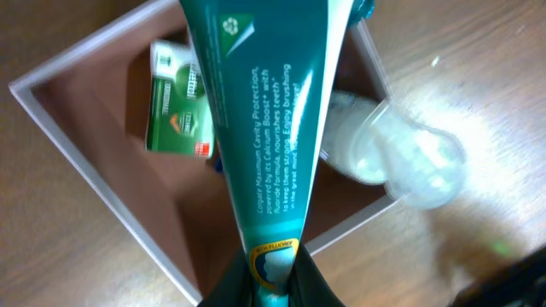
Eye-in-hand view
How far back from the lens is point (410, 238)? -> 13 in.
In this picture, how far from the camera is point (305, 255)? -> 3 in.
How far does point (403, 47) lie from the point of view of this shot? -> 11 in.
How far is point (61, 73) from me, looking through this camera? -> 6 in.
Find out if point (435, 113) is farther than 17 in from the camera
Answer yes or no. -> No.
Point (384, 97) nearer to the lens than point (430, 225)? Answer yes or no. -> Yes.
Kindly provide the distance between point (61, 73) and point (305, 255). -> 7 in.
